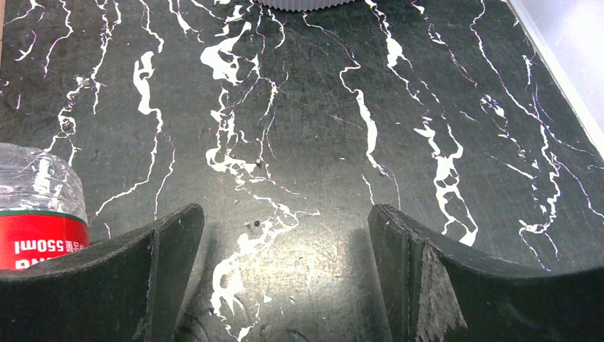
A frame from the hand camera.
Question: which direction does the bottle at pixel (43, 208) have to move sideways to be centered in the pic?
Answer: right

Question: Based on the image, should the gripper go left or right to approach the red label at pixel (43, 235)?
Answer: left

